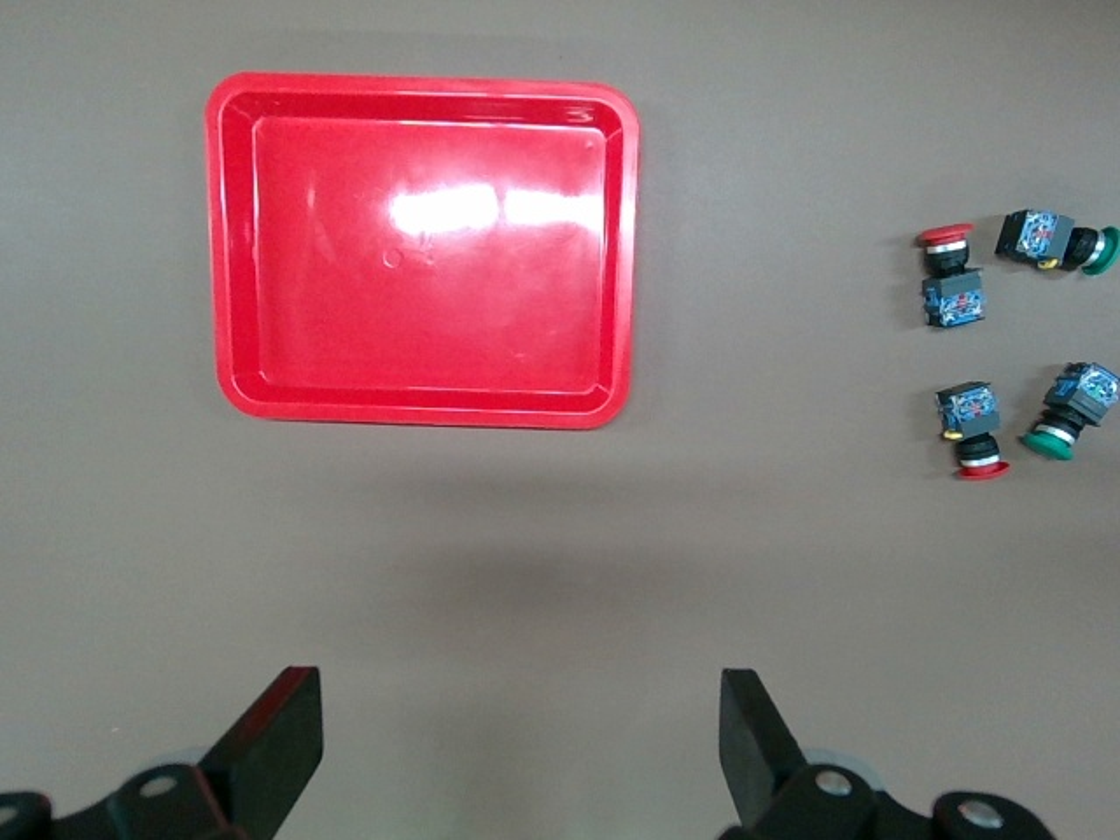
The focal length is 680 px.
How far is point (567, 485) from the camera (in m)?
0.587
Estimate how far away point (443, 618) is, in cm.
60.6
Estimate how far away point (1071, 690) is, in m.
0.617
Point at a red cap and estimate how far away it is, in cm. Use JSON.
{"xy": [947, 235], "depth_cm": 52.7}
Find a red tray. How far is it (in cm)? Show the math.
Location: (422, 237)
Edges: (211, 244), (633, 257)
Apparent size = √((633 − 211)² + (257 − 244)²) = 422 px
Real size ≈ 33.1 cm
Distance = focal length × real size / apparent size = 680 × 33.1 / 422 = 53.3 cm
